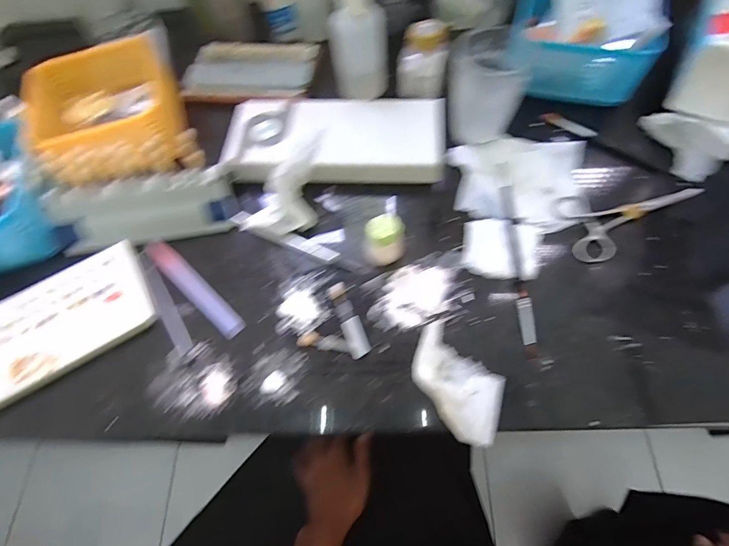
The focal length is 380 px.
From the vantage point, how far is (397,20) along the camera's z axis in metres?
0.48

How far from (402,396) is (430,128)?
0.857ft

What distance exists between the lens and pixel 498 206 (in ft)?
1.20

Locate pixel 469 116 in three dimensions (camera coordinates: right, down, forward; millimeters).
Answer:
(104, -156, 379)

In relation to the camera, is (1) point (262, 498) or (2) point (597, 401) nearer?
(2) point (597, 401)

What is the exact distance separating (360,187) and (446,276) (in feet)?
0.44

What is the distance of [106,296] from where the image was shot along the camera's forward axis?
351 mm

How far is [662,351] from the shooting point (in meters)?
0.31

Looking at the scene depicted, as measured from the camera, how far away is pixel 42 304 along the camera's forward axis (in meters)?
0.35

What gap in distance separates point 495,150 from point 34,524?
1469 millimetres

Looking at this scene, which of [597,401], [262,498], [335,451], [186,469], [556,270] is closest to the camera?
[597,401]

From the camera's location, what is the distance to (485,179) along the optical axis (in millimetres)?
379

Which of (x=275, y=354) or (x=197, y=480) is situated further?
(x=197, y=480)

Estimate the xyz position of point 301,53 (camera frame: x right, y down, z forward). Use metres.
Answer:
(-0.077, -0.268, 0.465)

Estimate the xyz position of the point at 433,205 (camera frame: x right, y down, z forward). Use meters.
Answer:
(0.070, -0.068, 0.384)

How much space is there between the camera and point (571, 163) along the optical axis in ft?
1.23

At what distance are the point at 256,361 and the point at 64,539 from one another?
4.204 ft

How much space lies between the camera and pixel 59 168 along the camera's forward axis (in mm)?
342

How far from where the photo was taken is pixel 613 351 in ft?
1.02

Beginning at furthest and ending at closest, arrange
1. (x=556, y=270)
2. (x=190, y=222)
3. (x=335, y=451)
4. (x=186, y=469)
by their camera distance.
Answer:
(x=186, y=469) → (x=335, y=451) → (x=190, y=222) → (x=556, y=270)

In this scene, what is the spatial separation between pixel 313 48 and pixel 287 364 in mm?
381

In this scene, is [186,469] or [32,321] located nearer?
[32,321]

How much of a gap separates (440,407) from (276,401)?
0.13m
